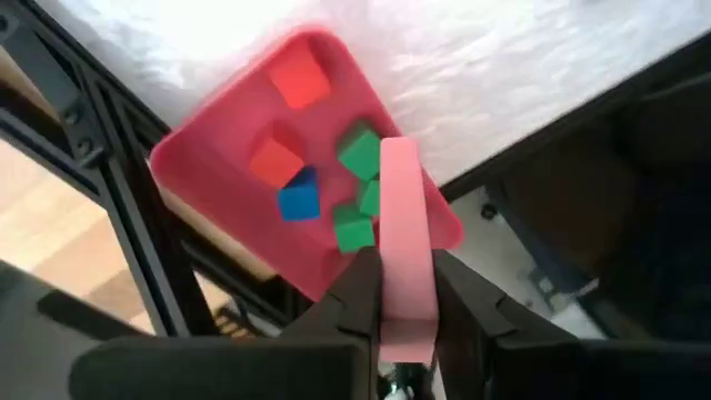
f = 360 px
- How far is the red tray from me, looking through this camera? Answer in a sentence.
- Relative to the camera, the red tray sits at a depth of 240 millimetres.
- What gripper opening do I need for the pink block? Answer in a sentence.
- The pink block measures 14 millimetres across.
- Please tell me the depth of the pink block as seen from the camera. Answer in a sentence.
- The range from the camera to the pink block is 103 millimetres.
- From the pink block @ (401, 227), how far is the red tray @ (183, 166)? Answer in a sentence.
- From the pink block to the red tray it is 191 millimetres.
